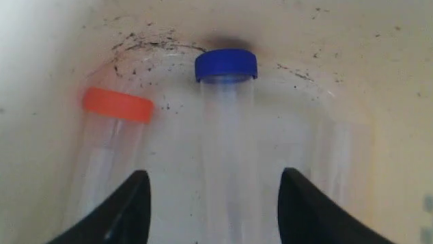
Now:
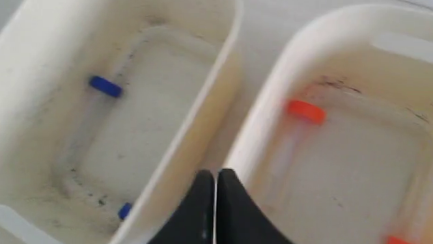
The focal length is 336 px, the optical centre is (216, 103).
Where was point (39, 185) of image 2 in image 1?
out of view
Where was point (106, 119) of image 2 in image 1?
out of view
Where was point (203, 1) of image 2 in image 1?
out of view
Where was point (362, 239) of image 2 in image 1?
out of view
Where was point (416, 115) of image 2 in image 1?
[295, 74]
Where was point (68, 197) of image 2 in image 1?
out of view
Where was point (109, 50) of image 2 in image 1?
out of view
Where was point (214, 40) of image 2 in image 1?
out of view
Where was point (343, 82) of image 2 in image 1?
[173, 38]
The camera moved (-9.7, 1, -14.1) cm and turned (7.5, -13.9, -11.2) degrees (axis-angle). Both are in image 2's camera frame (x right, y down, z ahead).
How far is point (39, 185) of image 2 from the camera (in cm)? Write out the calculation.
Same point in image 1: out of view, so can't triangulate
Depth ≈ 33.8 cm
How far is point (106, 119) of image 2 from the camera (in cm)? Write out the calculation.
Same point in image 1: out of view, so can't triangulate
Depth ≈ 37.9 cm
